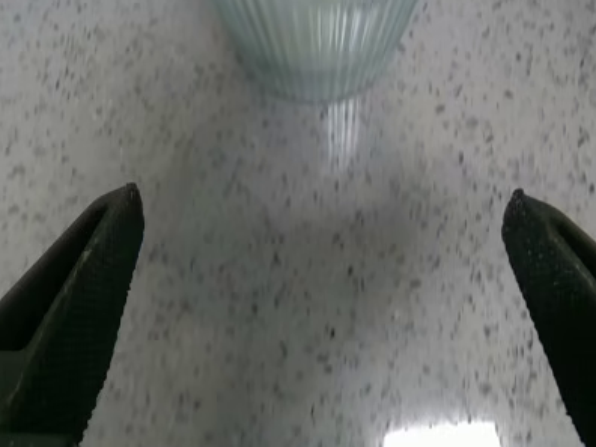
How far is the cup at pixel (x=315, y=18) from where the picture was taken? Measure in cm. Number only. 13.1
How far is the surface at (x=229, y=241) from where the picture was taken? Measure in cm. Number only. 19.9
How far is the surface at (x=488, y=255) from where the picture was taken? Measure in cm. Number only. 19.3
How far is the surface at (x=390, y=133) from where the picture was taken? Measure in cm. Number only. 20.2
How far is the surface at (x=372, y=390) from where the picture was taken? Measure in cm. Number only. 18.8
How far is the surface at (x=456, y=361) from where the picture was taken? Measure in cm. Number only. 18.8
